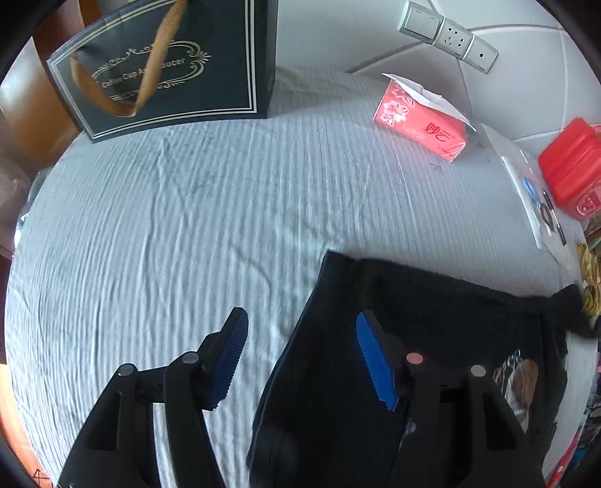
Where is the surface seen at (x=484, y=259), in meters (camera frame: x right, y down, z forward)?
(0.211, 0.008, 0.203)

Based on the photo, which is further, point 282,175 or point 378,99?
point 378,99

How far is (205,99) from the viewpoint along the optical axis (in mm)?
216

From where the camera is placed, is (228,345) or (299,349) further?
(299,349)

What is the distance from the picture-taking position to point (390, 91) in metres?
0.212

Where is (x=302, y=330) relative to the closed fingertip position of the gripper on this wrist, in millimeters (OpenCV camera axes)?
(2, 24, 36)

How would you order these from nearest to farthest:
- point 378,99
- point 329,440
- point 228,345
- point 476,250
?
point 228,345 → point 329,440 → point 476,250 → point 378,99

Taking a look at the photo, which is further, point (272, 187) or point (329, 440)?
point (272, 187)

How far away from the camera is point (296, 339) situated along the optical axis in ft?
0.537

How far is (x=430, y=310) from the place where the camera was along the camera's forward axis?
0.586 feet

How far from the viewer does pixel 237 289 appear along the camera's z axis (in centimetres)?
17.3

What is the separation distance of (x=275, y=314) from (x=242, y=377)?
5.7cm

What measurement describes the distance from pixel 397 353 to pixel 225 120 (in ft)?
0.946

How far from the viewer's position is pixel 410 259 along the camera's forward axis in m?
0.194

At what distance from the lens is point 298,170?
217mm

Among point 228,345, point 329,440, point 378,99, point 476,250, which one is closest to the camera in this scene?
point 228,345

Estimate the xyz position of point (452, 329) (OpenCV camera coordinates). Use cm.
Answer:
(14.3, 7.2, 17.3)

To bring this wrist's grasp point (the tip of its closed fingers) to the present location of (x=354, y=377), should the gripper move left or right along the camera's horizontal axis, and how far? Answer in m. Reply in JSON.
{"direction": "right", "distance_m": 0.042}

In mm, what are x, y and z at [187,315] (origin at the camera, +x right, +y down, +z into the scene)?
(-89, 50, 162)

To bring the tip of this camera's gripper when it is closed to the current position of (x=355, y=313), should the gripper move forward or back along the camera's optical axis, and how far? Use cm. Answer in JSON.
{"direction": "forward", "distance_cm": 4.3}

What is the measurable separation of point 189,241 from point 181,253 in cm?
1.2

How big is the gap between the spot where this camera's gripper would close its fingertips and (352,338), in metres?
0.063

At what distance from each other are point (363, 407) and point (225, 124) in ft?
1.052

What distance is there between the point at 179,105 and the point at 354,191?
0.237 metres

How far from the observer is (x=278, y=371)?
154mm

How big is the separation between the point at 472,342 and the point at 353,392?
0.436ft

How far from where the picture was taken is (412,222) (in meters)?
0.209
